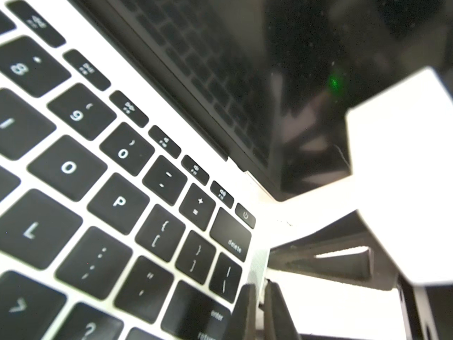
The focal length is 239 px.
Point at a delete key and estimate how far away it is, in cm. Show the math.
Pixel: (232, 237)
Edges: (222, 246), (241, 223)
Apparent span = sqrt((241 - 222)**2 + (246 - 223)**2) = 30 px
Physical span ~ 1.5 cm
Distance from the camera = focal length * physical span / apparent span = 239 * 1.5 / 30 = 11.9 cm
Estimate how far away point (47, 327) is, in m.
0.06
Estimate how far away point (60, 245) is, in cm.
6.9
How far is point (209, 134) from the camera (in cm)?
13.4
